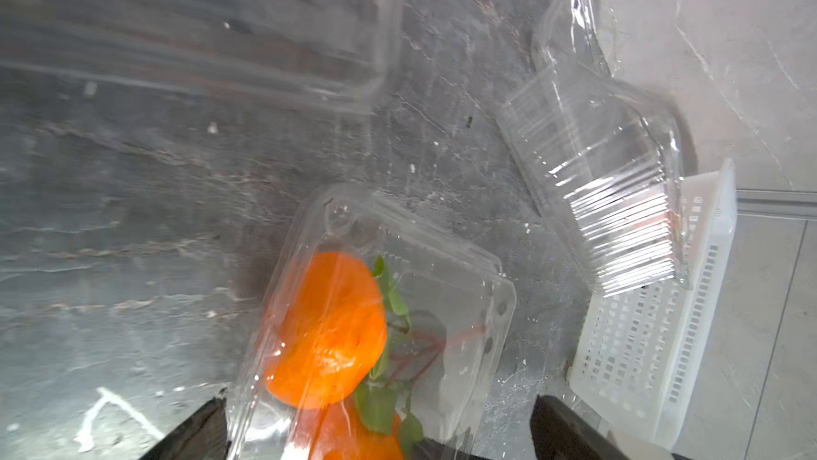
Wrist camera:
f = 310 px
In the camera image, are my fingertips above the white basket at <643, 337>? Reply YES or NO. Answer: NO
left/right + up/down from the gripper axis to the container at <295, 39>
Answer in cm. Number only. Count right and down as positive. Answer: -4.2, -10.1
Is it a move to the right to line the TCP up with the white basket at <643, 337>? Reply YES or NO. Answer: YES
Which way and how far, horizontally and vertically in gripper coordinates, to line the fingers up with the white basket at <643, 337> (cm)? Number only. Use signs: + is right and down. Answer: 31.3, 17.7
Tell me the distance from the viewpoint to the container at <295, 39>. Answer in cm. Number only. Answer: 15.1
